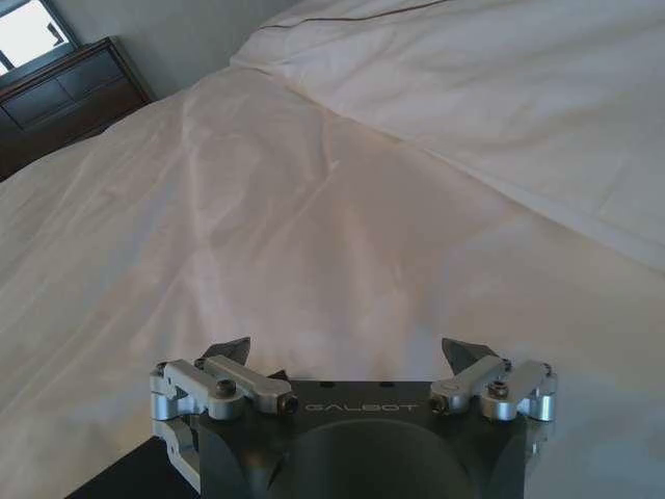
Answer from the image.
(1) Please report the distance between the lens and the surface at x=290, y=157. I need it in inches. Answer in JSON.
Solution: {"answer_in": 20.1}
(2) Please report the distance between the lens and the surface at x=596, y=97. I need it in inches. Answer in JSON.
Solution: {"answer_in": 9.2}
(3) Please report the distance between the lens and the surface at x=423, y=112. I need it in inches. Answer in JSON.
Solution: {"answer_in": 14.4}
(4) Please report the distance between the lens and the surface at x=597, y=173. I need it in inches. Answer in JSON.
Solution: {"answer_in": 8.3}
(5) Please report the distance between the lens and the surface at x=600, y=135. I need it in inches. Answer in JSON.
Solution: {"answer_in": 8.6}
